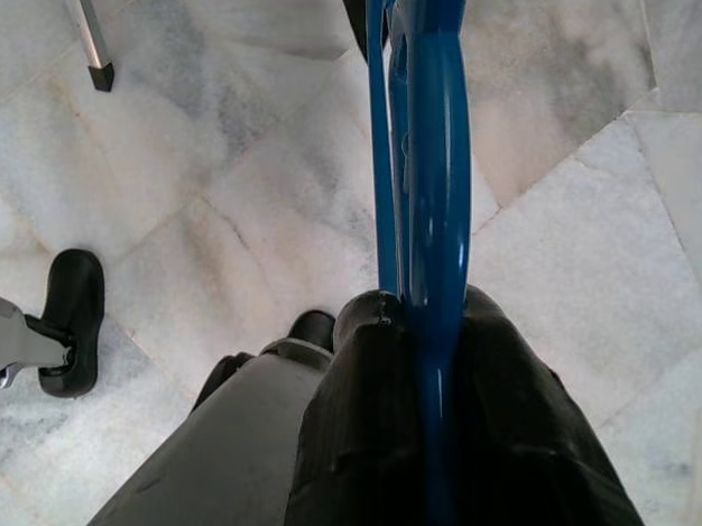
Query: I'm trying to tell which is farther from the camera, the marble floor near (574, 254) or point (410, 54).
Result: marble floor near (574, 254)
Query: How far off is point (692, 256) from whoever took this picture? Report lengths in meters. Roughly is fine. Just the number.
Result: 0.65
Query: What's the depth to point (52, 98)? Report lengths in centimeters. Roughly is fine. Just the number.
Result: 60
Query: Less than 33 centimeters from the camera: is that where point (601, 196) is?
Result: no
